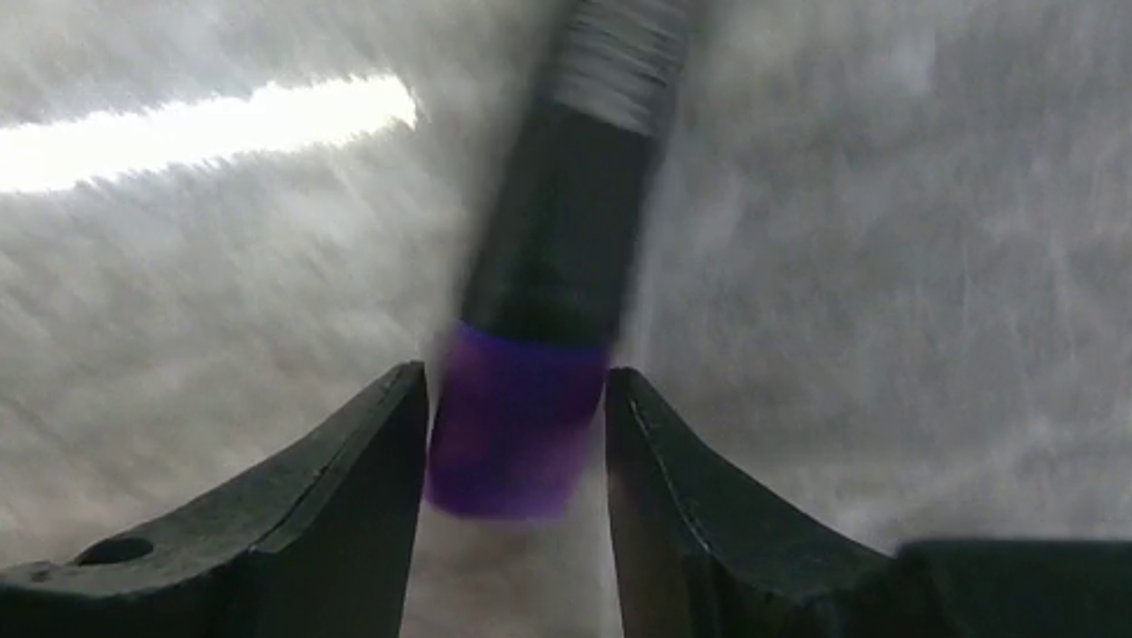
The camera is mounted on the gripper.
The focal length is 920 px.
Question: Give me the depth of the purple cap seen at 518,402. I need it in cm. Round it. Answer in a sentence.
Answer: The camera is separated from the purple cap seen at 518,402 by 14 centimeters.

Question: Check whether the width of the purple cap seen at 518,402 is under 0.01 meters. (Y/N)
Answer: N

